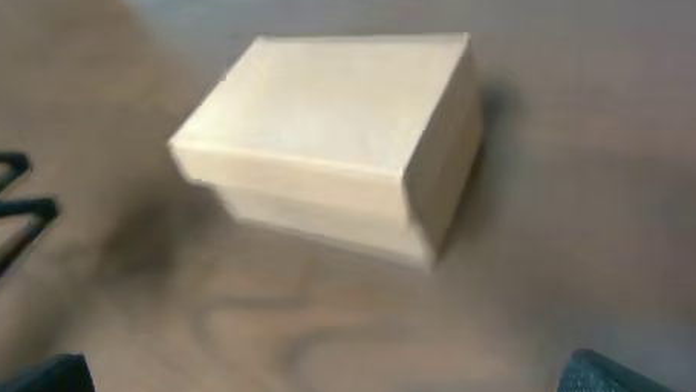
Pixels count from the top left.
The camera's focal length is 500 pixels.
- The box at pixel [317, 111] — depth?
- 0.35m
- distance camera the spot at [377, 48]
- 0.37m
- does the camera sit more than 0.04m from the spot at [604, 372]
Write 1 for yes and 0 for no.
- 1
- Checking: how far is the spot at [666, 288] from my camera right now?
- 0.31m
- Does the spot at [139, 88] fall at a range of less than 1m from the camera? Write 1 for yes and 0 for no.
- 1
- Compute the norm of the vector from the spot at [343, 62] to the box at pixel [317, 111].
- 0.05m
